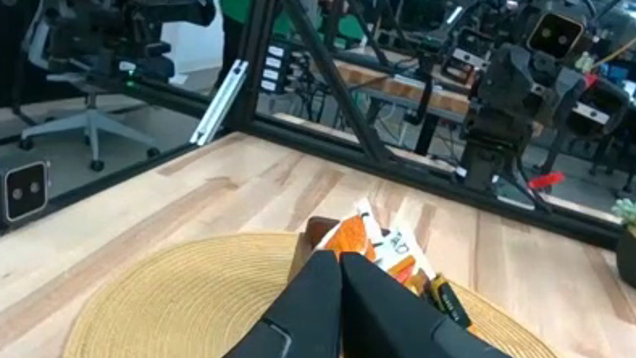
Okay, the spot at (378, 305) versus the spot at (412, 213): which one's closer to the camera?
Answer:
the spot at (378, 305)
Okay, the spot at (4, 318) versus the spot at (333, 195): which one's closer to the camera?
Answer:
the spot at (4, 318)
Okay, the spot at (527, 203) versus the spot at (105, 123): which one's closer to the camera?
Answer:
the spot at (527, 203)
Find the depth of the spot at (325, 183). Roughly is fine. Say it as you would aloud.
Answer:
seventy centimetres
